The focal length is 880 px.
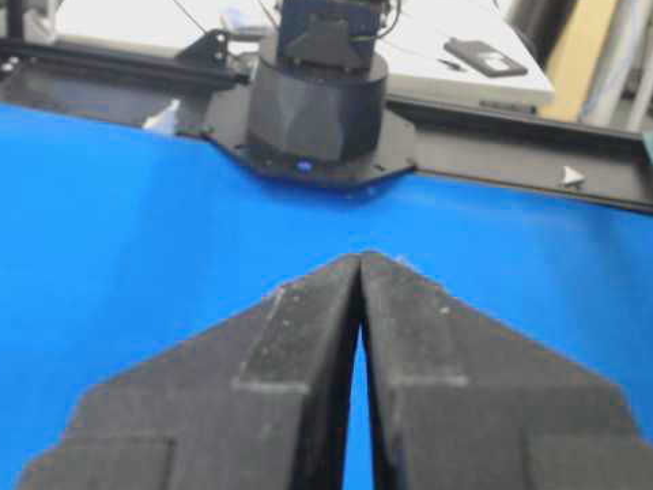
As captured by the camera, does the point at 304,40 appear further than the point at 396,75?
No

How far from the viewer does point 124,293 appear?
525mm

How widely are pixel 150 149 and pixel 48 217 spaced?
0.109 metres

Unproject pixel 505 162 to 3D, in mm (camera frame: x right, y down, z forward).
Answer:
(159, -73, 780)

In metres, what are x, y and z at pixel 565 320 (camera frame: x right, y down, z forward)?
(0.155, 0.049, 0.568)

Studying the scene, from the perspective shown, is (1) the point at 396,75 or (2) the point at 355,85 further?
(1) the point at 396,75

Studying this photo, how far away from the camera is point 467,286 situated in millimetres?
590

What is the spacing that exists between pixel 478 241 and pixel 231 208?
0.578ft

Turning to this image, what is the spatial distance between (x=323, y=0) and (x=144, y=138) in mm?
181

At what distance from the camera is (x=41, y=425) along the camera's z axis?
0.433m

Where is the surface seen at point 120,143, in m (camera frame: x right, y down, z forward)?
(-0.153, -0.075, 0.665)

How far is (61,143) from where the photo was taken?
65.6 centimetres

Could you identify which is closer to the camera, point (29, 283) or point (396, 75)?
point (29, 283)

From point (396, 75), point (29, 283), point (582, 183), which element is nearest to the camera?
point (29, 283)

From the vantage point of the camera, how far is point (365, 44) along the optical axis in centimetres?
61.1

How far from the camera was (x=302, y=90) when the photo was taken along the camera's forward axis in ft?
2.041

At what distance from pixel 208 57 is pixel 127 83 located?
8.5 centimetres

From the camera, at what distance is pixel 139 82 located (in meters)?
0.808

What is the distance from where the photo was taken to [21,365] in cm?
46.7

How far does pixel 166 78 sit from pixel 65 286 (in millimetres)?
336

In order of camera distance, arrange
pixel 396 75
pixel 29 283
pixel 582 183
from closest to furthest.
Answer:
pixel 29 283 < pixel 582 183 < pixel 396 75

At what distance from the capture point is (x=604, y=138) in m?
0.814

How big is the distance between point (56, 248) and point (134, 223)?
0.173 feet
